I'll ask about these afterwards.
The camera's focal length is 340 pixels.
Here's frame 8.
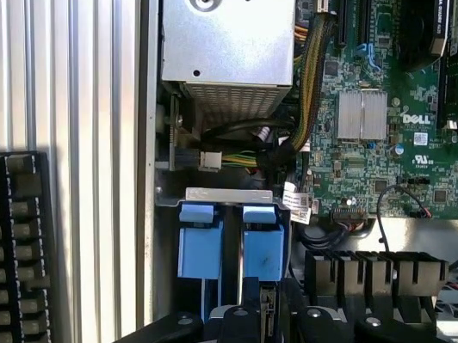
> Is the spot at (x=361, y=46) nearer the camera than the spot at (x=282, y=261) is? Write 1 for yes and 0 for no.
0
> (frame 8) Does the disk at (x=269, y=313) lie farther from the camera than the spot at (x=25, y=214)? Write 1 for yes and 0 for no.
0
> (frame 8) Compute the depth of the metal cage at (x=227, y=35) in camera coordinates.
163 mm
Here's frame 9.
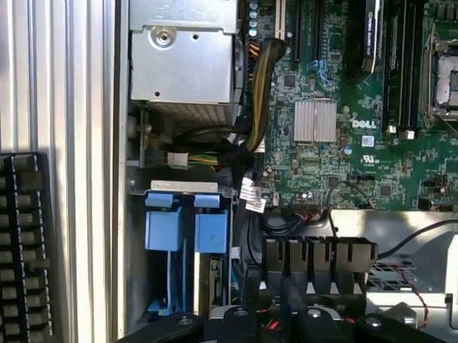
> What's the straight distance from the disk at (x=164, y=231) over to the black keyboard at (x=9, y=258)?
231 mm
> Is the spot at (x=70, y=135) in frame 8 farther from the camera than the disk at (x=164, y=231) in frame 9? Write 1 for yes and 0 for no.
1
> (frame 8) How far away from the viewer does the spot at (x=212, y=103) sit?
205 mm
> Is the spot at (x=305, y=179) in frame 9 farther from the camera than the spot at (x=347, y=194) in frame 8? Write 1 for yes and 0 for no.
1
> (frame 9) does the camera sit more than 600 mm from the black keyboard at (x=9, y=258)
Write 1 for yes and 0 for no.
0
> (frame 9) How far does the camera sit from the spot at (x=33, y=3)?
387 mm
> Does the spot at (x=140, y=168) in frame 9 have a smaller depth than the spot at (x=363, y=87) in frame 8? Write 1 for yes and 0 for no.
1
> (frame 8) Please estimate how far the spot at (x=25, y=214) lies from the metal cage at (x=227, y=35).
247 mm
